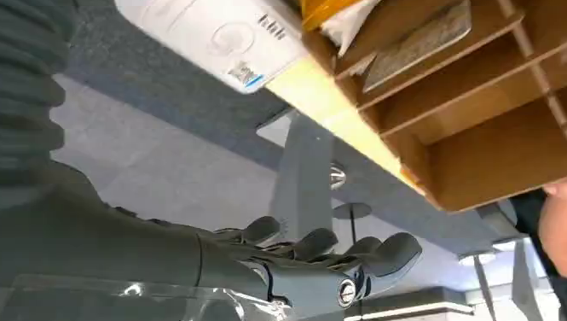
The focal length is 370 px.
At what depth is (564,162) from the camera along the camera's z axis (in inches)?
8.61

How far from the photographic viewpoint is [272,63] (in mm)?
286

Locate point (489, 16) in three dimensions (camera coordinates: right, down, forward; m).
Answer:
(0.108, -0.076, 0.185)

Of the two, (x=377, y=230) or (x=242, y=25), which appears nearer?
(x=242, y=25)

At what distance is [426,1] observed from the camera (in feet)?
0.619

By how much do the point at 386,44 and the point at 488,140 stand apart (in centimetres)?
12.1

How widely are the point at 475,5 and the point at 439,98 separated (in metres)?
0.054

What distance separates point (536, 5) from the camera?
0.193m

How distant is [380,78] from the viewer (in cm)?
17.3

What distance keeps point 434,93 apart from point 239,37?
0.139 m

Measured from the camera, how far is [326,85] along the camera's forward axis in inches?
13.97

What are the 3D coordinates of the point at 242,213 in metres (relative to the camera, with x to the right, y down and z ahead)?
(-0.283, 0.375, 2.627)

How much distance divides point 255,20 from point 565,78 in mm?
211

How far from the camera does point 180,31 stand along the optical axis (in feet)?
0.849

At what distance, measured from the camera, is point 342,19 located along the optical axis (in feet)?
0.691

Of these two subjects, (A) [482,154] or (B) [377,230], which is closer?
(A) [482,154]

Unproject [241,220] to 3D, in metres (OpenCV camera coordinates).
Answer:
(-0.301, 0.440, 2.731)

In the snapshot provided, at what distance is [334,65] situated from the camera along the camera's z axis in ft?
0.748

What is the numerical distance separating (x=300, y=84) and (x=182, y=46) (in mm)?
122
